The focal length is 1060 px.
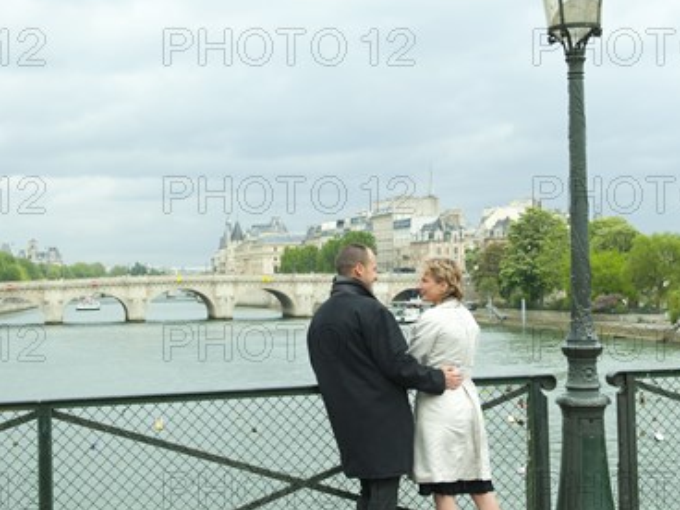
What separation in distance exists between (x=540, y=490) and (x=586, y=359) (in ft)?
2.55

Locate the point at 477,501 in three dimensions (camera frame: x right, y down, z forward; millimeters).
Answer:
(678, 1216, 5232)

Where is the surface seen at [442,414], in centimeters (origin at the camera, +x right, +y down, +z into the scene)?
(49, 77, 512)

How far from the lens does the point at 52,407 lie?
534 cm

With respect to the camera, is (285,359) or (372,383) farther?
(285,359)

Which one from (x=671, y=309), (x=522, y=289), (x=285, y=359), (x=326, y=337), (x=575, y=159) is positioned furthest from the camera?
(x=522, y=289)

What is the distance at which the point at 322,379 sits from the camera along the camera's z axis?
5.07 m

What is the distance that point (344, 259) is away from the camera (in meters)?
5.11

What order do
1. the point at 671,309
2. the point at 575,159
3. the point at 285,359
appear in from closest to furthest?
the point at 575,159 < the point at 285,359 < the point at 671,309

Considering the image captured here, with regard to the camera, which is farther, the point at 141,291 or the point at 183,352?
the point at 141,291

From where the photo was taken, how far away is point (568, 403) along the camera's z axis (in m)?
5.80

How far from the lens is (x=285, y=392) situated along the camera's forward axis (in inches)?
216

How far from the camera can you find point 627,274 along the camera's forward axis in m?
61.0

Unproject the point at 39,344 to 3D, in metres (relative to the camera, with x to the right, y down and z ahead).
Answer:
(-16.44, 4.91, 58.14)

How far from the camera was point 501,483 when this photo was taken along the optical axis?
15.3 meters

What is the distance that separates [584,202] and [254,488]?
10.5m

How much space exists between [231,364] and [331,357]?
37196mm

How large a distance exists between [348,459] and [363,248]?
101cm

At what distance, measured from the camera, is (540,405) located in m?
5.85

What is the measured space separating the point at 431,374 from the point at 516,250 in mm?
70044

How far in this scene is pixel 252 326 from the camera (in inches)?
2771

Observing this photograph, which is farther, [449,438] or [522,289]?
[522,289]

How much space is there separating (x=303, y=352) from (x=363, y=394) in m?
45.7
